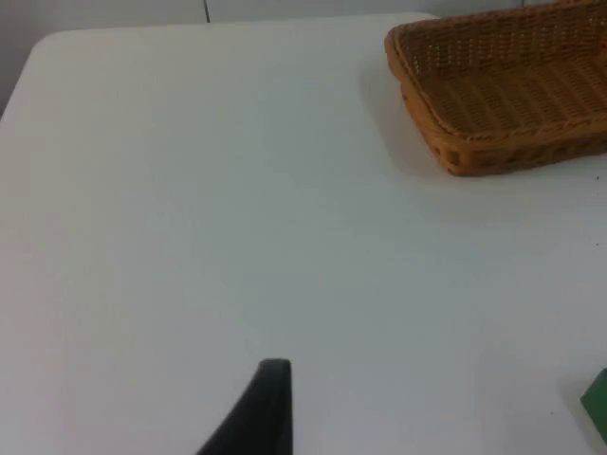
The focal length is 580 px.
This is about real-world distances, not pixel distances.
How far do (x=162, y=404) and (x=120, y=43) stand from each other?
0.482m

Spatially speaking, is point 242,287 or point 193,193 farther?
point 193,193

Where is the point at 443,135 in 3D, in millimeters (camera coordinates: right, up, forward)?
(115, 87, 494)

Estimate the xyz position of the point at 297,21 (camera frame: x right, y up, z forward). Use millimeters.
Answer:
(-13, 273, 736)

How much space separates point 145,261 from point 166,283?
3.2 centimetres

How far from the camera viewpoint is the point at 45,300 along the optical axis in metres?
0.475

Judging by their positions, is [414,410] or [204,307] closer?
[414,410]

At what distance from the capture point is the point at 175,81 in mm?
663

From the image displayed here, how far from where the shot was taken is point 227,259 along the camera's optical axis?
1.633ft

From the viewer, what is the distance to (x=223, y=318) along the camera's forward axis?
1.510 ft

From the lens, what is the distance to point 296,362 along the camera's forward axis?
1.424 feet

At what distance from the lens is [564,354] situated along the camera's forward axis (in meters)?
0.433

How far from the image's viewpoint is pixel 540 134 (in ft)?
1.617

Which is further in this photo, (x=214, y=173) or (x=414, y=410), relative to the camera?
(x=214, y=173)

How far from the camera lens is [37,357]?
44.2 cm

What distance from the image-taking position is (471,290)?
18.53 inches

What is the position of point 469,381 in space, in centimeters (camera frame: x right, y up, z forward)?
(11.7, -10.3, 42.1)

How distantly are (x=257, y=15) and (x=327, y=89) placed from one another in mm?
168

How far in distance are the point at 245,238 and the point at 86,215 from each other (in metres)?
0.149

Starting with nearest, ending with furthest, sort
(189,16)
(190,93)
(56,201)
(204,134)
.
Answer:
(56,201) < (204,134) < (190,93) < (189,16)

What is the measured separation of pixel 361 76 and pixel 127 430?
44.6 cm

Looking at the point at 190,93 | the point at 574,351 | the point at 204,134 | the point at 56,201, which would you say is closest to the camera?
the point at 574,351

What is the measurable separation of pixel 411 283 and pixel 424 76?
0.263 metres
